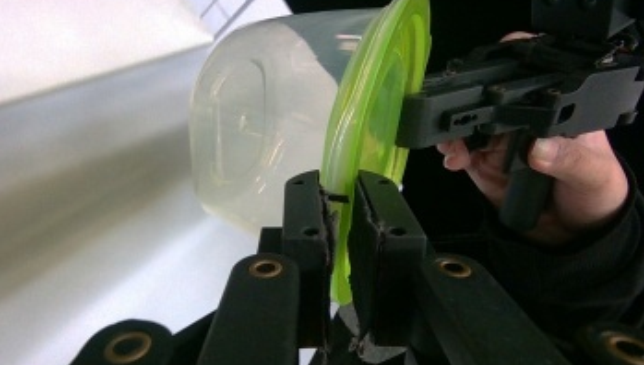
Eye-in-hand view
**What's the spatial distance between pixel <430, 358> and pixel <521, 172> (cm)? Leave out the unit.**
20.3

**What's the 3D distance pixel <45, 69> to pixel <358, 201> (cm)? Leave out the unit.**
22.3

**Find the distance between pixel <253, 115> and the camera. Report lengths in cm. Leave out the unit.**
16.4

